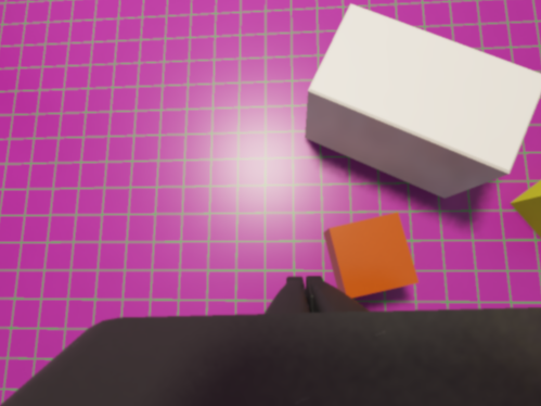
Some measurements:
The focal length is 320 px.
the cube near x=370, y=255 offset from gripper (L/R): 0.026 m right
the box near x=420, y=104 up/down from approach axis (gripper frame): 0.075 m up
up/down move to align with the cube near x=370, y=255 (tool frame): 0.017 m up
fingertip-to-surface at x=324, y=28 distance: 0.145 m
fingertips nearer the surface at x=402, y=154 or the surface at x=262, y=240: the surface at x=262, y=240
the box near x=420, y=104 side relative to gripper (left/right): right
